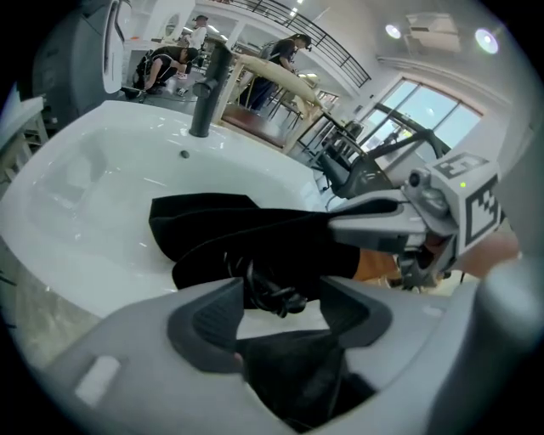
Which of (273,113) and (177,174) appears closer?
(177,174)

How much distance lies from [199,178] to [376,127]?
19.808 ft

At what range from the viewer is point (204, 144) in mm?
239

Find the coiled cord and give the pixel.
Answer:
[271, 291]

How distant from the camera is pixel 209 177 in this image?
0.820 feet

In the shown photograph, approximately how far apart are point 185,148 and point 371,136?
5904mm

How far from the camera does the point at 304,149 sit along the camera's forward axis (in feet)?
8.028

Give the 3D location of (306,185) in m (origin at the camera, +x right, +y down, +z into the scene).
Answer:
(0.081, -0.090, 0.365)

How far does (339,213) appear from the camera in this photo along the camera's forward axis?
0.151 meters

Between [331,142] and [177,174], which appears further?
[331,142]

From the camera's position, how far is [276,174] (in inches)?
12.50

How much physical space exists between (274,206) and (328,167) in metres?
0.736

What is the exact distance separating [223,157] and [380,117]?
6.230 metres

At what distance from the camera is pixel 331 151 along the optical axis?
1.511 m

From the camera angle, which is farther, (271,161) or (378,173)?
(378,173)

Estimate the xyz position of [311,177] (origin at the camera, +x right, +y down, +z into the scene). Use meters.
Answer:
(0.109, -0.130, 0.409)

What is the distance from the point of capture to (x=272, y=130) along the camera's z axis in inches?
25.48

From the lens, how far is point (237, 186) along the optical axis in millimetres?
278
